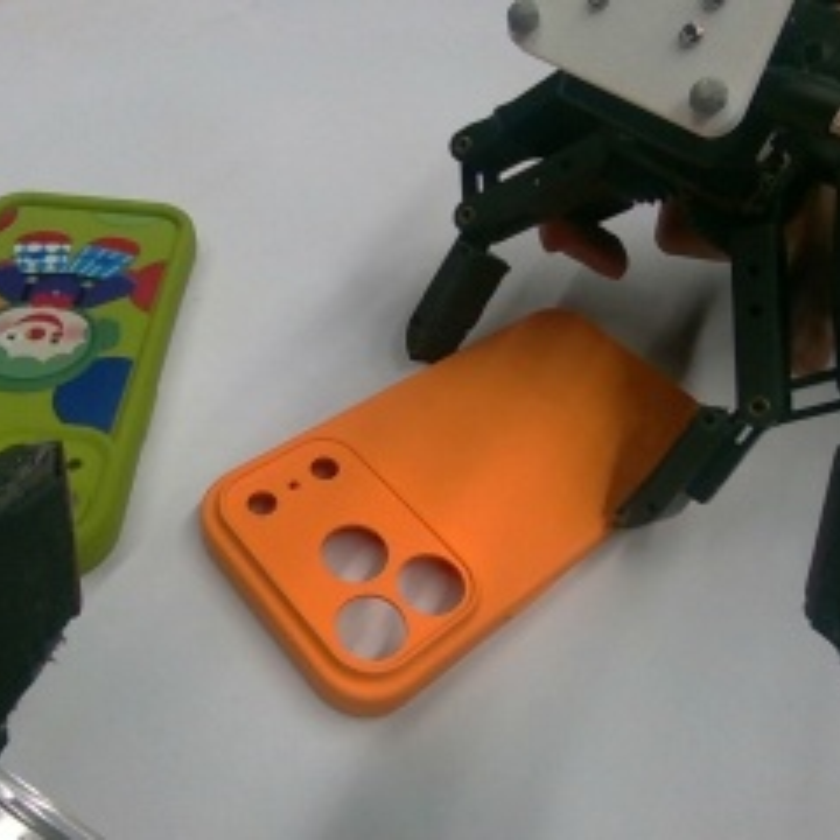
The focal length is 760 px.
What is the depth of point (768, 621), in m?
0.210
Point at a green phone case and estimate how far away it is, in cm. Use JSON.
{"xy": [8, 376], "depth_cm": 22.0}
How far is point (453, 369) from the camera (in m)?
0.242
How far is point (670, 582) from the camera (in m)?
0.214
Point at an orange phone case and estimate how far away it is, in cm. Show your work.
Location: (456, 474)
Endpoints: (382, 388), (540, 593)
Span in the image = sqrt((540 - 382)^2 + (593 - 388)^2) = 259 px
Actual span ≈ 7.6 cm
Depth = focal length * actual span / span in the image = 760 * 7.6 / 259 = 22.3 cm
